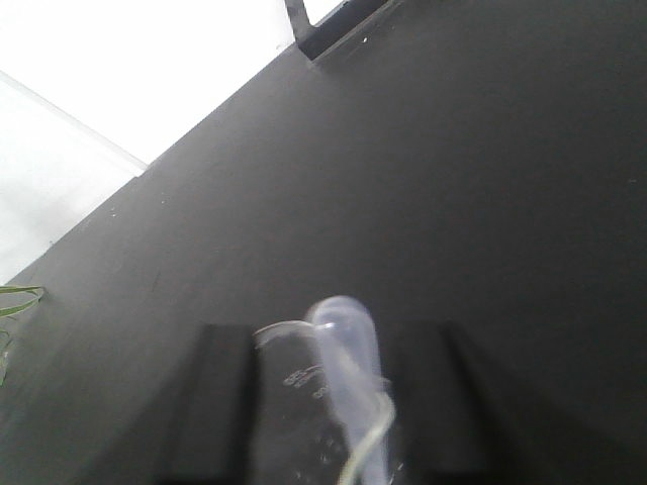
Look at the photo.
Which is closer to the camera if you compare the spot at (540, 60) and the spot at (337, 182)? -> The spot at (540, 60) sits closer.
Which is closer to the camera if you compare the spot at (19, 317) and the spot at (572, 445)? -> The spot at (572, 445) sits closer.
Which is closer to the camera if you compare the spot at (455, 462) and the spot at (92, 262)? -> The spot at (455, 462) sits closer.
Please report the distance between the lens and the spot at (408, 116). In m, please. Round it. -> Around 0.34 meters.
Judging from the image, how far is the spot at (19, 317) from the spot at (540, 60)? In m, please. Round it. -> My estimate is 1.01 meters.
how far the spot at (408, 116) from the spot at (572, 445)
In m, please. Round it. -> My estimate is 0.30 meters.
